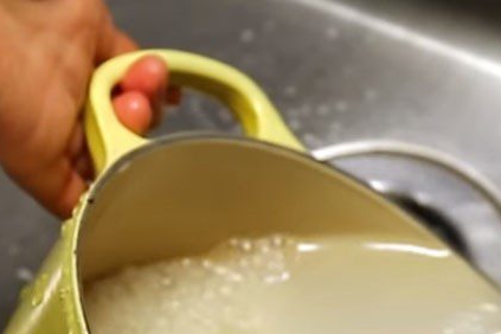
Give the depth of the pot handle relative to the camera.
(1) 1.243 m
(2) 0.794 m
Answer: 2
